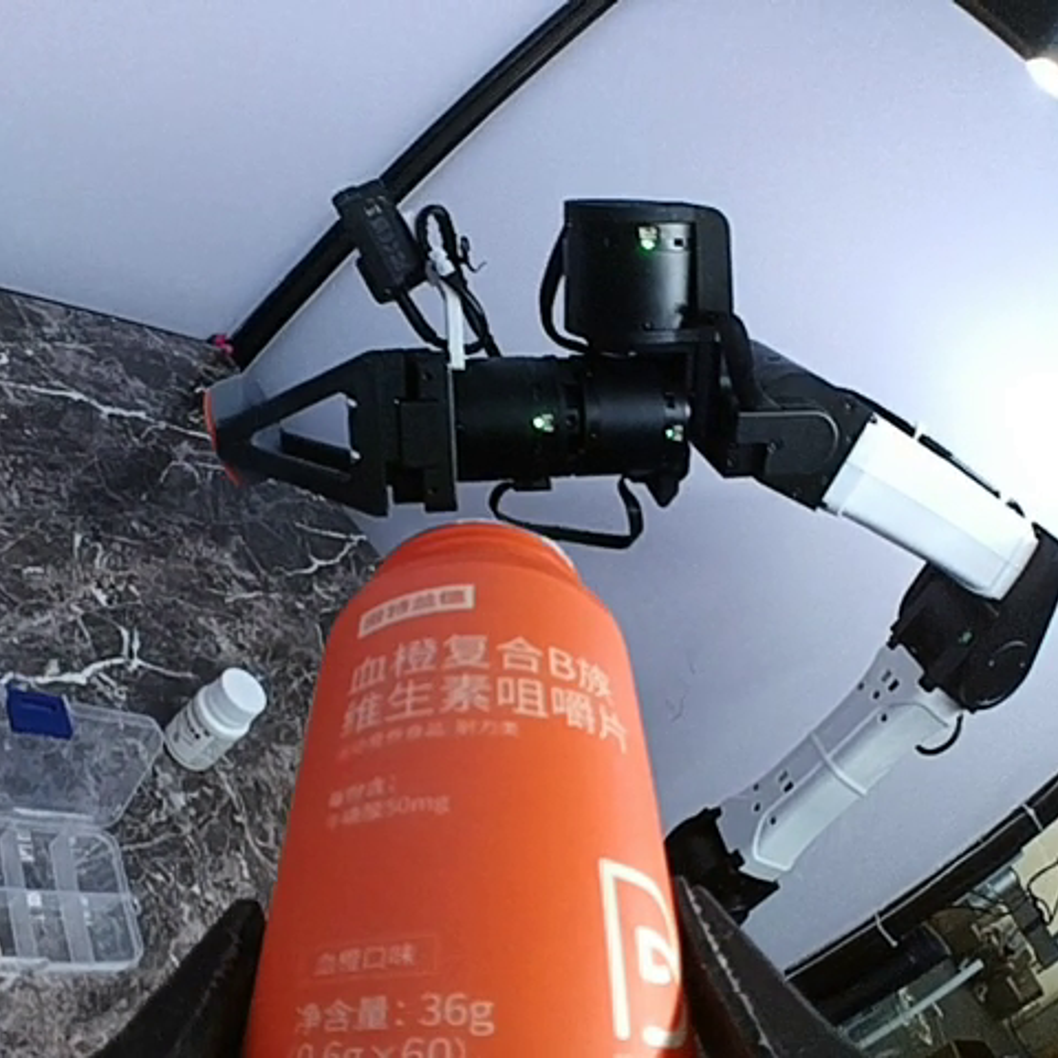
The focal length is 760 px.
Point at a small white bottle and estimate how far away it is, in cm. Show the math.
Location: (219, 715)
Edges: (194, 698), (235, 739)
Size in pixels = √((235 - 194)² + (739 - 698)²) = 58 px
Physical size ≈ 3.0 cm
Depth = focal length × physical size / size in pixels = 760 × 3.0 / 58 = 39.3 cm
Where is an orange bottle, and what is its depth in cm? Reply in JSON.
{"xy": [474, 902], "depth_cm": 6.6}
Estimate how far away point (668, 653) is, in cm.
76.2
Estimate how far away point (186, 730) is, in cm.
37.7
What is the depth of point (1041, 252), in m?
0.591
